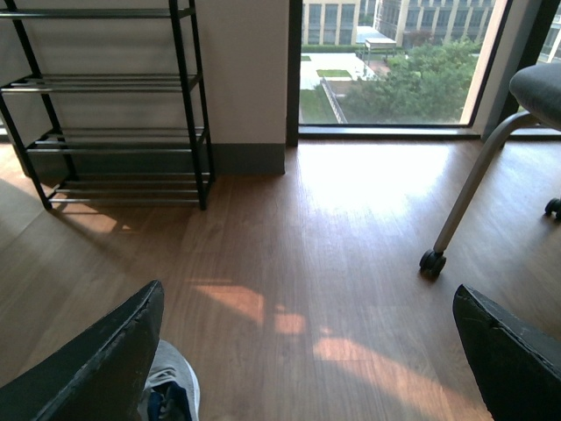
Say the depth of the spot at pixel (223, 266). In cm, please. 84.5
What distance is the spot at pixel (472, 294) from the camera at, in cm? 9.2
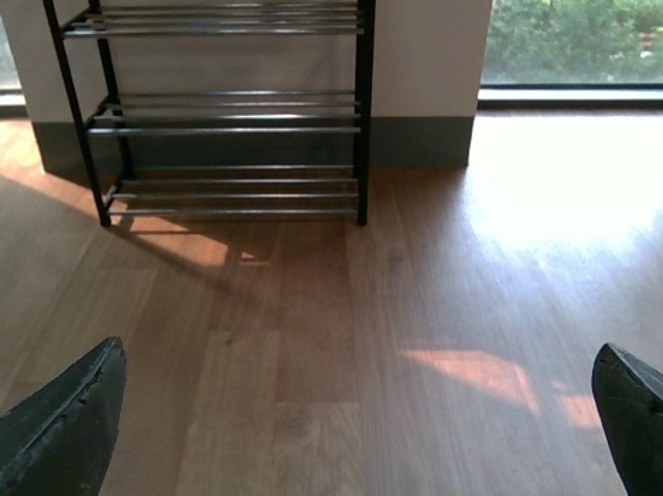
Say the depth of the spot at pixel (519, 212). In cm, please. 110.8
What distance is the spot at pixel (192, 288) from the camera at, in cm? 90.0
